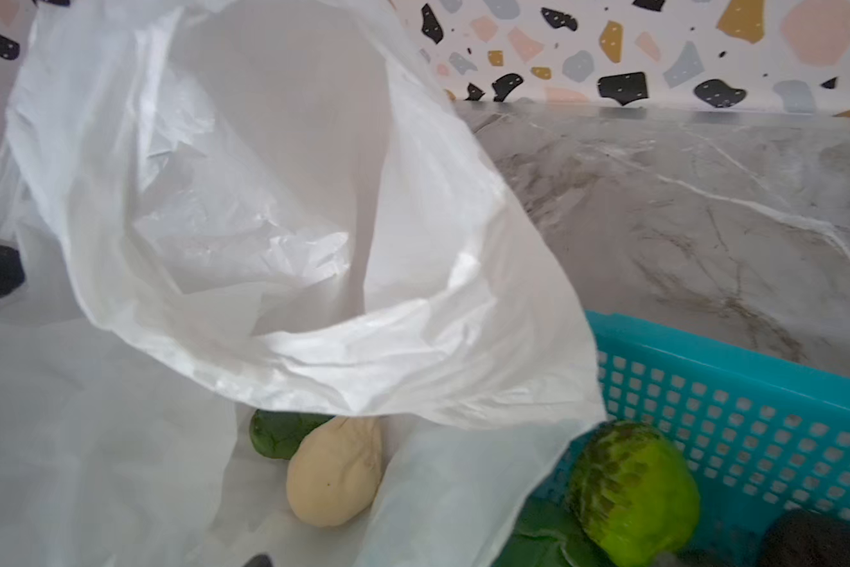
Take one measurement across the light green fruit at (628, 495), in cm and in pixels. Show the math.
True size ~ 6.6 cm
Edge pixels: (582, 526), (683, 459)
Apparent size = sqrt((683 - 582)**2 + (526 - 459)**2) = 121 px
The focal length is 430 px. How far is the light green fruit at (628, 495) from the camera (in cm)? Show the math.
Distance from the camera = focal length * true size / apparent size = 430 * 6.6 / 121 = 23.5 cm
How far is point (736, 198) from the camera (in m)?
0.39
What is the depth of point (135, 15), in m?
0.11
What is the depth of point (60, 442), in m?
0.12
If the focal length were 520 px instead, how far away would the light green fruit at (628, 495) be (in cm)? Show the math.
Distance from the camera = focal length * true size / apparent size = 520 * 6.6 / 121 = 28.4 cm
